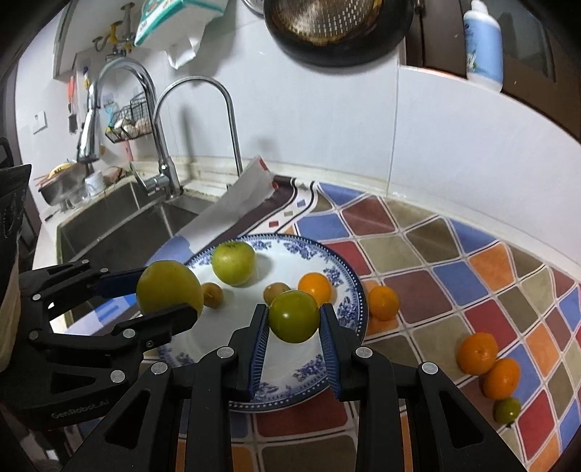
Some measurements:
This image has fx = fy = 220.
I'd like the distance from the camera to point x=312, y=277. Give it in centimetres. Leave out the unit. 21.6
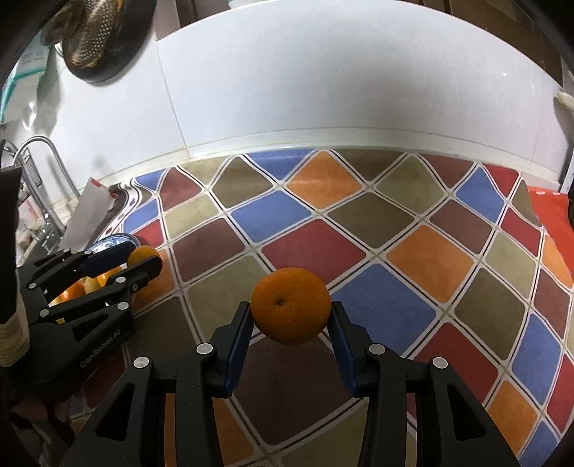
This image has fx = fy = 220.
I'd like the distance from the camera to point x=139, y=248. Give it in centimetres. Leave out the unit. 16.2
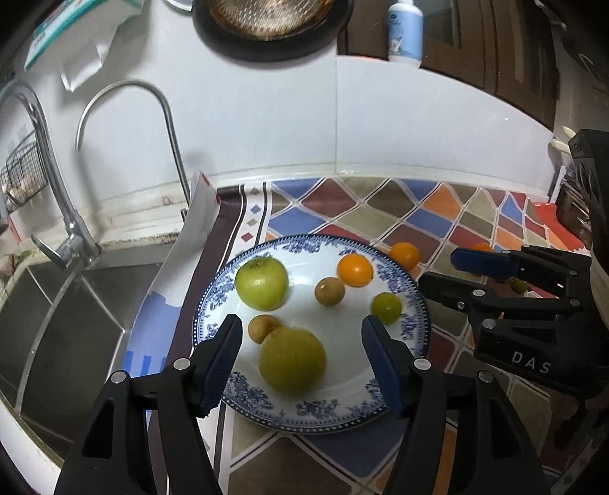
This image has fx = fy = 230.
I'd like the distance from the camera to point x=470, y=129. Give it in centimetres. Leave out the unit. 31.8
